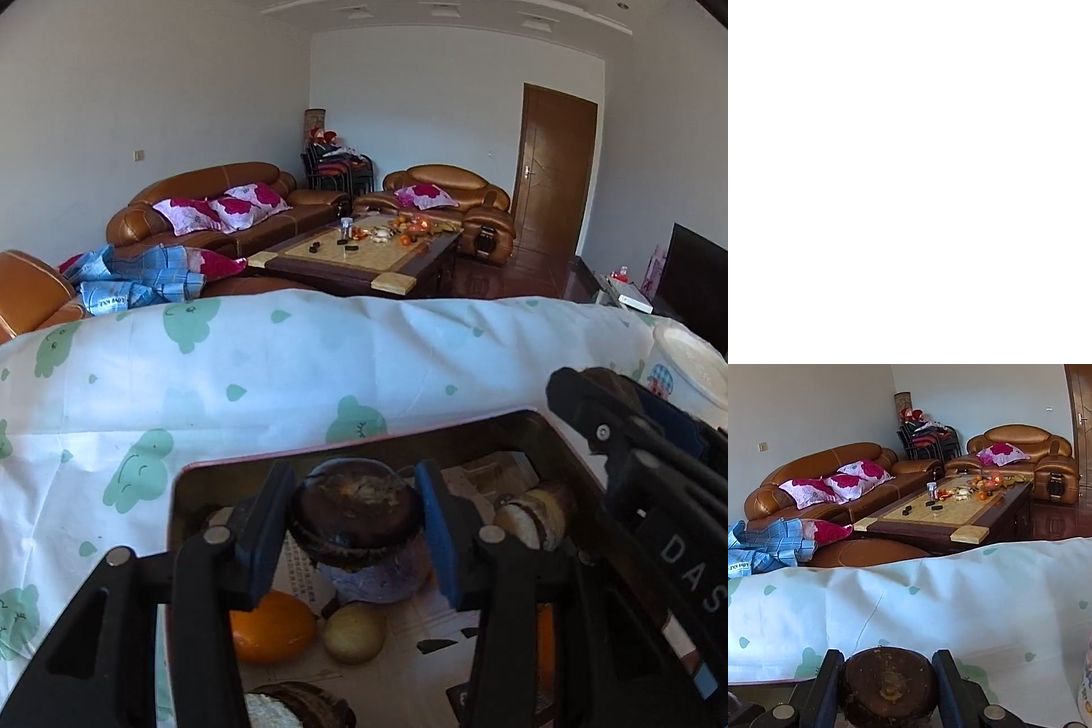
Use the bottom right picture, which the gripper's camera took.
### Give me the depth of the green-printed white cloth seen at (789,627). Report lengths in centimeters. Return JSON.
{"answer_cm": 22.9}

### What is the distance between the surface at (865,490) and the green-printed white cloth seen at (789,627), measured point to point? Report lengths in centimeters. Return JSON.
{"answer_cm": 250.2}

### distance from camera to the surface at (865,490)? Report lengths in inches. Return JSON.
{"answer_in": 103.9}

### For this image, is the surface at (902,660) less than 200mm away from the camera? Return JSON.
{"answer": true}

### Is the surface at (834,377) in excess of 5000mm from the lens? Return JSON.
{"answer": false}

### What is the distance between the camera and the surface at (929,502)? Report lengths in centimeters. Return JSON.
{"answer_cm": 178.6}

